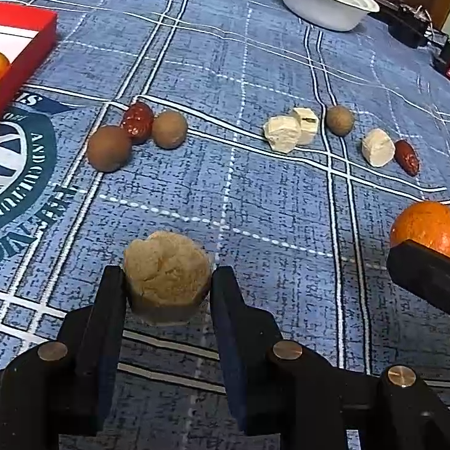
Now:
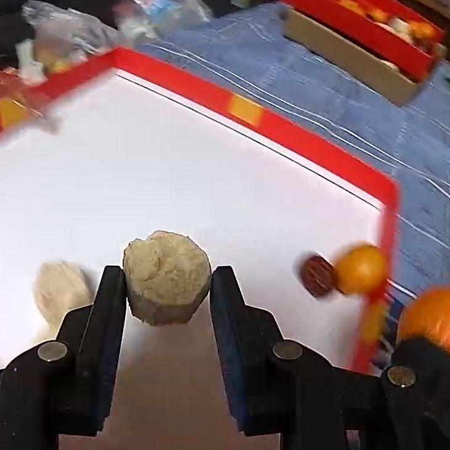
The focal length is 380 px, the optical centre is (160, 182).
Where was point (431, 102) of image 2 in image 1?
out of view
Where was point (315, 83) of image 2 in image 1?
out of view
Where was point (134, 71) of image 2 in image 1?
out of view
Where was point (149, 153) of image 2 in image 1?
out of view
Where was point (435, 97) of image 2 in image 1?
out of view
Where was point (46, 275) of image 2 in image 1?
out of view
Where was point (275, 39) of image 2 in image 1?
out of view
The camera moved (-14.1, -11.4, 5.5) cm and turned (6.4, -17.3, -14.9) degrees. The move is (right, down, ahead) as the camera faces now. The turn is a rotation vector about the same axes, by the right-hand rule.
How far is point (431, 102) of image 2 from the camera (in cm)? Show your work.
In image 1: out of view, so can't triangulate
Estimated depth ≈ 42.6 cm
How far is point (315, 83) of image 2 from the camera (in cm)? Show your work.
In image 1: out of view, so can't triangulate
Estimated depth ≈ 39.2 cm
